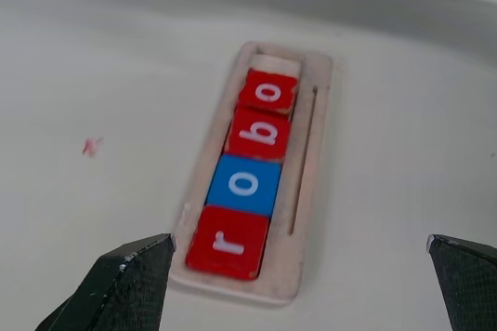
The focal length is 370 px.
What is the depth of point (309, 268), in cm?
16.8
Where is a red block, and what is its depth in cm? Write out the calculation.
Location: (228, 237)
Endpoints: (194, 235), (262, 250)
Size in the image = √((262 − 194)² + (250 − 235)²) = 70 px
Actual size ≈ 3.0 cm
Distance = focal length × actual size / size in the image = 370 × 3.0 / 70 = 15.9 cm
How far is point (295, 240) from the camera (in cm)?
17.0
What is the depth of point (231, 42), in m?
0.235
